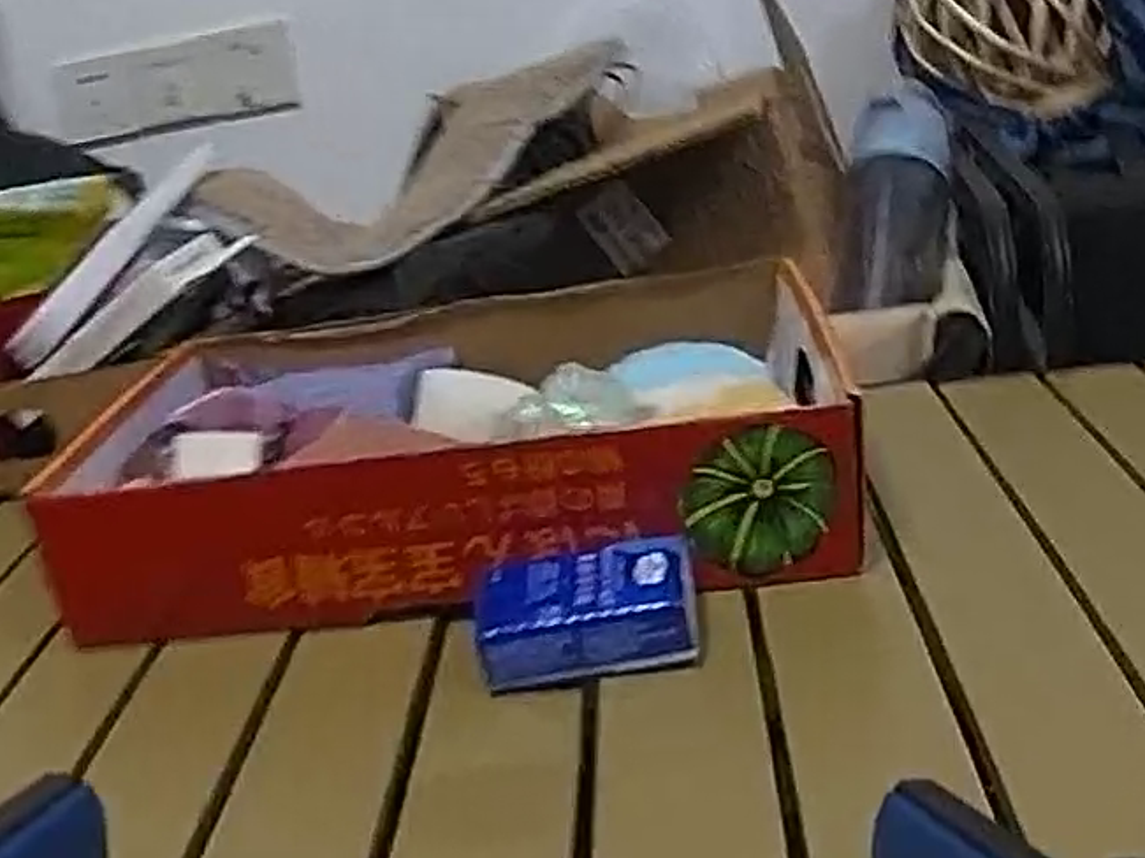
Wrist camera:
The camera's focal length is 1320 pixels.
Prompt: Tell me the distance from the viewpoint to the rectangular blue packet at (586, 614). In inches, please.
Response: 17.4 in

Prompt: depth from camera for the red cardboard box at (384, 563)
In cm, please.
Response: 49.9 cm

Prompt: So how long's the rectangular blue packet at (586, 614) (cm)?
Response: 7.6 cm

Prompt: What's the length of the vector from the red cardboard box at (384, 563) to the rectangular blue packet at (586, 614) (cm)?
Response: 9.4 cm

